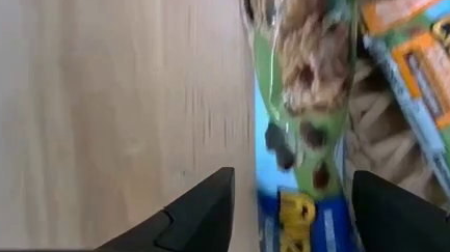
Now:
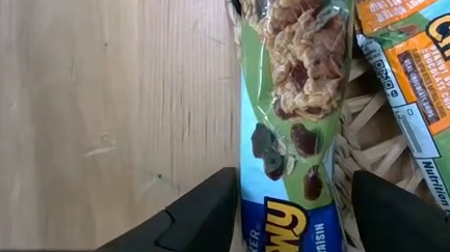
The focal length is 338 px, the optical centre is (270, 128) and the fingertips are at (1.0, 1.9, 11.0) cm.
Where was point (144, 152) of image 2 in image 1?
[170, 152]
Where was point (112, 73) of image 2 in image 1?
[141, 82]
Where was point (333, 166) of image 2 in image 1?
[343, 160]
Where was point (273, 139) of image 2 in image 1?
[284, 136]
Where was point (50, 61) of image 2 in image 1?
[88, 73]
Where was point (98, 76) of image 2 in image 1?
[129, 85]
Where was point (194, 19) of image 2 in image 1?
[212, 28]
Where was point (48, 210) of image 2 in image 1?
[88, 204]
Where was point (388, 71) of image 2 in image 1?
[393, 69]
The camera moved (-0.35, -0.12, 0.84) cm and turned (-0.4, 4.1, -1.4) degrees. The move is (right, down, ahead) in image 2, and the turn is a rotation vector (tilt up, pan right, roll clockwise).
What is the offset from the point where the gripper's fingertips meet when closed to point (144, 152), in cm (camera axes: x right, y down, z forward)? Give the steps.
Same point in image 1: (170, 152)
Lens distortion: small
Without the rotation = (170, 152) rotated by (0.4, -4.1, 1.4) degrees = (143, 147)
Shift in y = 147 - 152 = -5 px, too small to triangulate
Depth ≈ 10.2 cm
Right of the camera = (x - centre x) · depth / focal length = (144 - 270) · 10.2 / 338 = -3.8 cm
Down from the camera = (y - centre y) · depth / focal length = (152 - 128) · 10.2 / 338 = 0.7 cm
Offset = (right, down, depth) - fingertips = (-3.8, 0.7, 10.2) - (1.0, 1.9, 11.0) = (-4.8, -1.2, -0.8) cm
Is that point where the fingertips would close? maybe
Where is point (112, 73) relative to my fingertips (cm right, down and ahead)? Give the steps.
Same point in image 1: (141, 82)
Lens distortion: small
Without the rotation = (141, 82) rotated by (0.4, -4.1, 1.4) degrees = (114, 75)
Shift in x = 114 - 112 = 2 px, too small to triangulate
Depth ≈ 9.9 cm
Right of the camera = (x - centre x) · depth / focal length = (112 - 270) · 9.9 / 338 = -4.6 cm
Down from the camera = (y - centre y) · depth / focal length = (73 - 128) · 9.9 / 338 = -1.6 cm
Offset = (right, down, depth) - fingertips = (-4.6, -1.6, 9.9) - (1.0, 1.9, 11.0) = (-5.6, -3.5, -1.1) cm
Is that point where the fingertips would close? no
